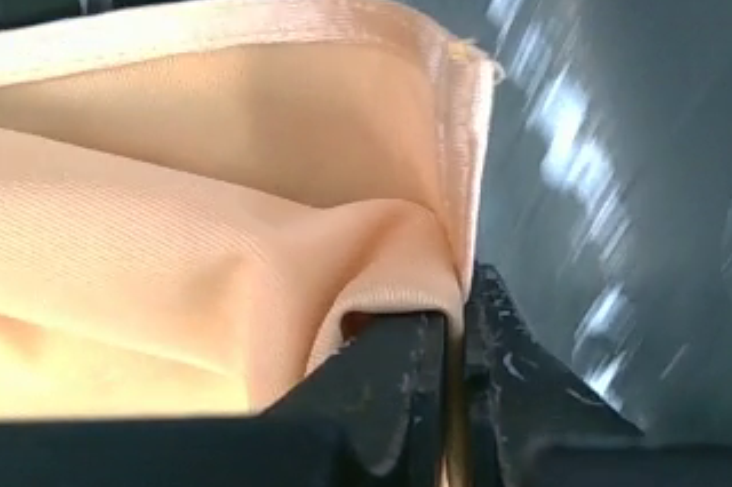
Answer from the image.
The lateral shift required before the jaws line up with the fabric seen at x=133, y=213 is 5.1 cm left.
